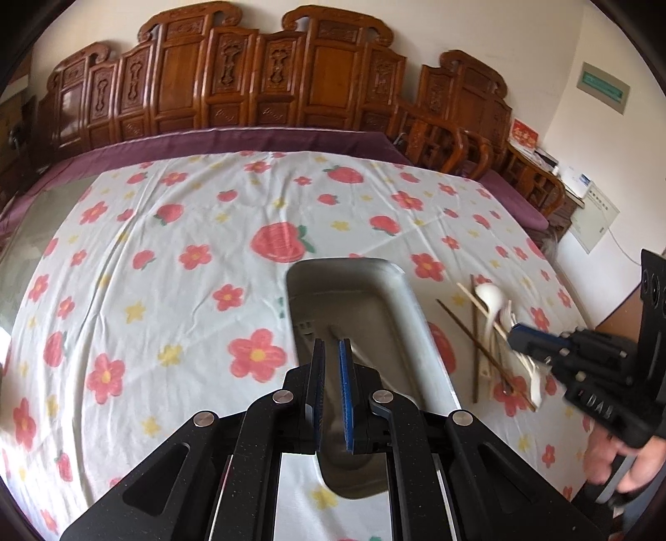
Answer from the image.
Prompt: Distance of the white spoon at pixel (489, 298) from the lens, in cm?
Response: Approximately 31.0 cm.

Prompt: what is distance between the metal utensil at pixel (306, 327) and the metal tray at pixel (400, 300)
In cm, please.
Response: Approximately 10.2 cm.

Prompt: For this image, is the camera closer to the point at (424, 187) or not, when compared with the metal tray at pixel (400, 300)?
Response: No.

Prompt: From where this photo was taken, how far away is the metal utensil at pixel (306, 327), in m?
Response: Approximately 0.259 m.

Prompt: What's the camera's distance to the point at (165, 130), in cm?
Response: Approximately 84.0 cm.

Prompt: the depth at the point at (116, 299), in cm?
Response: Approximately 22.6 cm.

